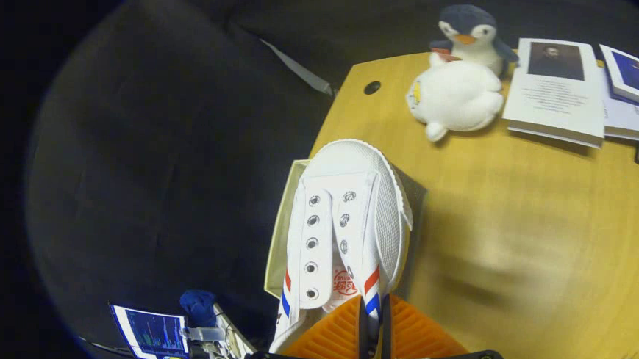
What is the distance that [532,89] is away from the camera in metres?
0.25

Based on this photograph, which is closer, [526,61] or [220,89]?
[526,61]

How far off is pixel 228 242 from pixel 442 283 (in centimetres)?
90.9

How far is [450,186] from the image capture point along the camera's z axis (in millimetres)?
379

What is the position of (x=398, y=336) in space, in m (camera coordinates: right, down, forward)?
(0.031, 0.080, 0.081)

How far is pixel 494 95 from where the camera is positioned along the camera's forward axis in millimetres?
292

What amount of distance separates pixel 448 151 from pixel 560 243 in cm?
28.1

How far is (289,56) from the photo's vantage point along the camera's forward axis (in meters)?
0.96

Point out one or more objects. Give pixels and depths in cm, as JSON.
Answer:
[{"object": "counter", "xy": [560, 237], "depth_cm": 20.7}, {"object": "box", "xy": [281, 223], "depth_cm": 40.3}]

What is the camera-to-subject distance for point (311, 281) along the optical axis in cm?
13.0

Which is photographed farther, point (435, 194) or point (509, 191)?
point (435, 194)

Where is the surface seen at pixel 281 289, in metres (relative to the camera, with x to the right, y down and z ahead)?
(-0.074, 0.207, 0.365)

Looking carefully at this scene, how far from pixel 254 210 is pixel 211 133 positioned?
418 mm

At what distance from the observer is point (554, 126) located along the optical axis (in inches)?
8.28

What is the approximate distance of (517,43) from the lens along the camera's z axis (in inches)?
13.73

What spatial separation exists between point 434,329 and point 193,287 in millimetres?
1148

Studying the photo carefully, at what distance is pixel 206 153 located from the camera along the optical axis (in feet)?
2.97

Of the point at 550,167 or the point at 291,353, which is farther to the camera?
the point at 550,167
